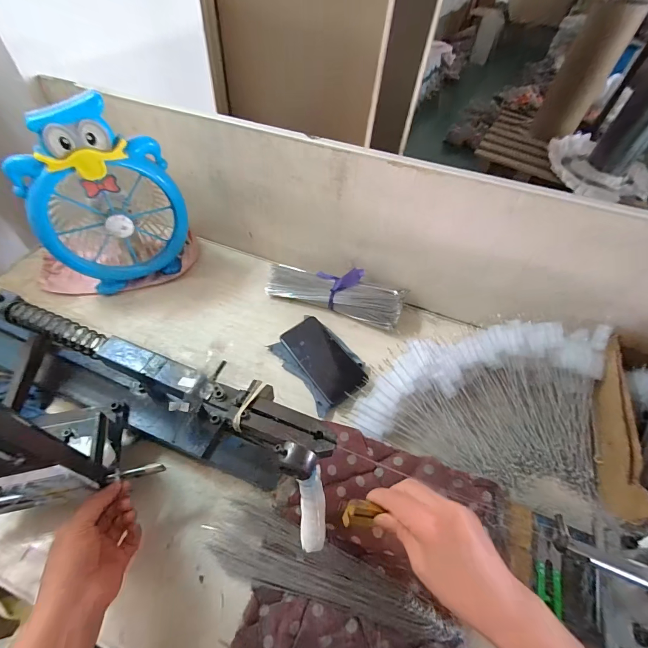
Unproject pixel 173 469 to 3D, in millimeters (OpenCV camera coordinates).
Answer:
(-210, 202, 466)

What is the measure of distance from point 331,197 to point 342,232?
7.2cm

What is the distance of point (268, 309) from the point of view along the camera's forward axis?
2.135 feet

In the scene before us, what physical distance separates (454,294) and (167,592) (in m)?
0.616

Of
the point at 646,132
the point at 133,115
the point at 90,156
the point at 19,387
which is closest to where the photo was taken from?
the point at 19,387

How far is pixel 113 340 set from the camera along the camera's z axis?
0.403m

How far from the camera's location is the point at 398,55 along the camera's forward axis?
75.96 inches

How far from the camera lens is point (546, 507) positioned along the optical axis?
0.471 metres

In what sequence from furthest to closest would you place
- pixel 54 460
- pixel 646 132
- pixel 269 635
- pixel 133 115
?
pixel 646 132, pixel 133 115, pixel 269 635, pixel 54 460

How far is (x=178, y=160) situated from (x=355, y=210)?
355mm

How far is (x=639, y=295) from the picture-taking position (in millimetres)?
527

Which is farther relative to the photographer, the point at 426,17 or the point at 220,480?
the point at 426,17

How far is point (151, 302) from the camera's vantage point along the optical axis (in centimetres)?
65.1

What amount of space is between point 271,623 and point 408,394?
12.43 inches

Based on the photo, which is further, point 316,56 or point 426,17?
point 426,17

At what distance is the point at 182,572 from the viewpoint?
0.399 meters

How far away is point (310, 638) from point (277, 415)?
0.802 ft

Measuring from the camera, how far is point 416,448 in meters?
0.487

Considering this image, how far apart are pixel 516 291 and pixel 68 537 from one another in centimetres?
67.8

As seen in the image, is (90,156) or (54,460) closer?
(54,460)

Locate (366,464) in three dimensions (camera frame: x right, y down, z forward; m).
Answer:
(0.054, 0.179, 0.427)

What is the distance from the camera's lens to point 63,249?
553 mm

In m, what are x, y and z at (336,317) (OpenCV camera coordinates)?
(0.024, -0.013, 0.639)
